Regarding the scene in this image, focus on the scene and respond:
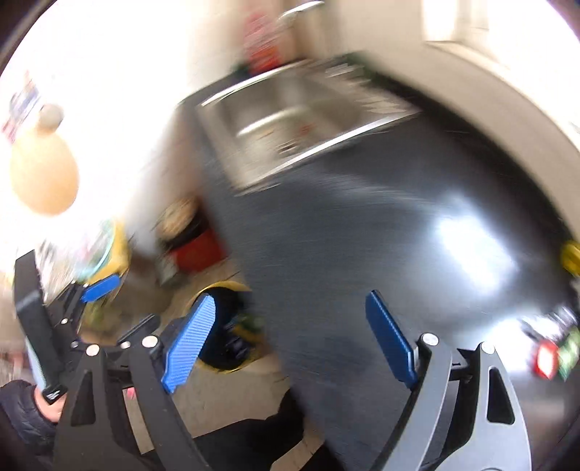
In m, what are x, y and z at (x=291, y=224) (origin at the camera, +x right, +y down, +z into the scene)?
(0.000, -0.019, 0.306)

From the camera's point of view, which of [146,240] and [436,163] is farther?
[146,240]

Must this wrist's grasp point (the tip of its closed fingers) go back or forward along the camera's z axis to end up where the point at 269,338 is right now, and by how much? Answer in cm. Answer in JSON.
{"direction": "forward", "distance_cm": 11.2}

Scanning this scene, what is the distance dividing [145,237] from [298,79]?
1137 millimetres

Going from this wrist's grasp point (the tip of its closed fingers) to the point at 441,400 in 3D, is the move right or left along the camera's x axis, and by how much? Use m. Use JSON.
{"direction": "right", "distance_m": 0.045}

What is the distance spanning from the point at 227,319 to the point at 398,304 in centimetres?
61.9

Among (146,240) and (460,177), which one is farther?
(146,240)

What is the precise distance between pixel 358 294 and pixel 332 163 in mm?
213

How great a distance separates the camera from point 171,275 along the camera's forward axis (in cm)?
104.0

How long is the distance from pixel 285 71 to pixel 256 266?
0.667 meters

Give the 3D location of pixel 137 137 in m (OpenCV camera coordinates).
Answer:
(-0.647, -0.424, 0.700)

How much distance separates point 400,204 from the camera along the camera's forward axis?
0.288 metres

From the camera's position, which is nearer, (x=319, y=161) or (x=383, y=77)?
(x=319, y=161)

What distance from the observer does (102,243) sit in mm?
724

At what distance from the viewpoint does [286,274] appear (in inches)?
10.81

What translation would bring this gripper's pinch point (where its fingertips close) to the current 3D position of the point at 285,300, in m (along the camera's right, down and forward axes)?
(-0.008, 0.038, 0.130)

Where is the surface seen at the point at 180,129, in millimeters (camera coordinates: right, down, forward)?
(-478, -465, 790)

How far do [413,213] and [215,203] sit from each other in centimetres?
30.8

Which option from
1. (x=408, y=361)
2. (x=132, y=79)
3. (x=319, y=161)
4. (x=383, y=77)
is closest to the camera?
(x=408, y=361)

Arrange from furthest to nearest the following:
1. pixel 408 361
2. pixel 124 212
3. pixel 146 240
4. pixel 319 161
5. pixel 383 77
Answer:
pixel 146 240
pixel 124 212
pixel 383 77
pixel 319 161
pixel 408 361

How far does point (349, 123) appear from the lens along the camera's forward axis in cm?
50.7

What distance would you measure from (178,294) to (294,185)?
112.1cm

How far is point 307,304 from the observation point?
25.2 centimetres

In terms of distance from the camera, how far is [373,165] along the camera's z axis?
0.330 metres

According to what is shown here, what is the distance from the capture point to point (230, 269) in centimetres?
116.4

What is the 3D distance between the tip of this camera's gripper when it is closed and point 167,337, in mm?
75

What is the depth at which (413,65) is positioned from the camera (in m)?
0.333
